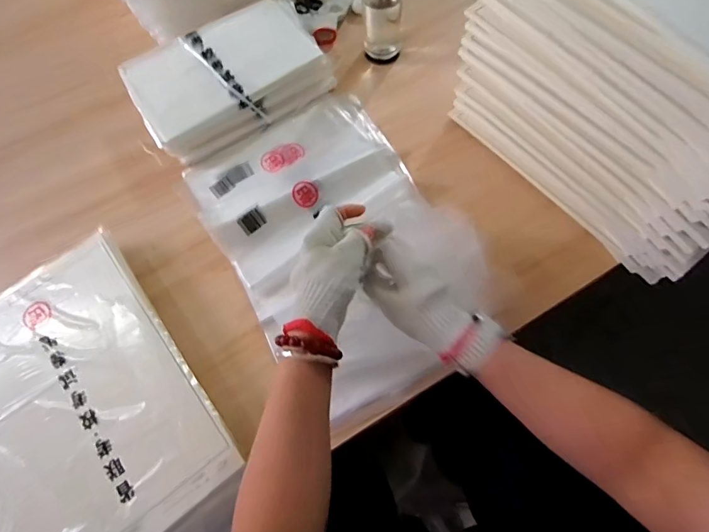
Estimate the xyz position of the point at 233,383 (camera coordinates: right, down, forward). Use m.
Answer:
(-0.159, 0.154, 0.553)

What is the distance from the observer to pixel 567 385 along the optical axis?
383 mm

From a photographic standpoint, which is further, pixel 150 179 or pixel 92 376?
pixel 150 179

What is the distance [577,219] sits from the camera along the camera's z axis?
0.598 m

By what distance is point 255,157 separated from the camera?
0.685 metres

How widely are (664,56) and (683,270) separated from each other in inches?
9.90

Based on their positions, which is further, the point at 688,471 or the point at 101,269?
the point at 101,269

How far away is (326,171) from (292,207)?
0.075 m

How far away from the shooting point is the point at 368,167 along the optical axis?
2.142 ft

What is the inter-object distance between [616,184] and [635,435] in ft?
0.959

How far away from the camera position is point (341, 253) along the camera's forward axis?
1.258 ft

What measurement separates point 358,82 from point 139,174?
0.395m

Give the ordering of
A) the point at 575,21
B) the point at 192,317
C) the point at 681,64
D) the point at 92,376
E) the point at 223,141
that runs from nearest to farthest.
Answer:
the point at 681,64 → the point at 575,21 → the point at 92,376 → the point at 192,317 → the point at 223,141

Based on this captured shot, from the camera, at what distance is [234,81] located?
2.175ft

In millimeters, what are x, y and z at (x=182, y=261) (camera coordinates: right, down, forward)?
(-258, -7, 635)

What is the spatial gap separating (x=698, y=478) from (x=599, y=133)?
34.8cm

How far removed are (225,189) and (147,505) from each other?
0.436 meters

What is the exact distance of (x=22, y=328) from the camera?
22.04 inches

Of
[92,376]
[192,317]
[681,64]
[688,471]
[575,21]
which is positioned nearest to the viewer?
[688,471]

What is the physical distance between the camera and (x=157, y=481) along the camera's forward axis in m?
0.481

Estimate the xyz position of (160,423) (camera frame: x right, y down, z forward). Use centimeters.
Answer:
(-22.8, 18.5, 49.7)

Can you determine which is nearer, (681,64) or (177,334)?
(681,64)

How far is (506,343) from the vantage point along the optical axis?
39.8cm
